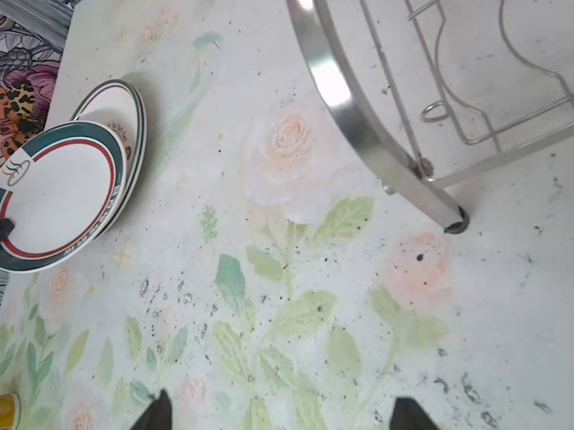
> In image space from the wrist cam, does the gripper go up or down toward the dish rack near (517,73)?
up
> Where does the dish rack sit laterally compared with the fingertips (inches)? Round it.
right 6
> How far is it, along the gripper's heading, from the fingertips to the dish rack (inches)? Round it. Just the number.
7
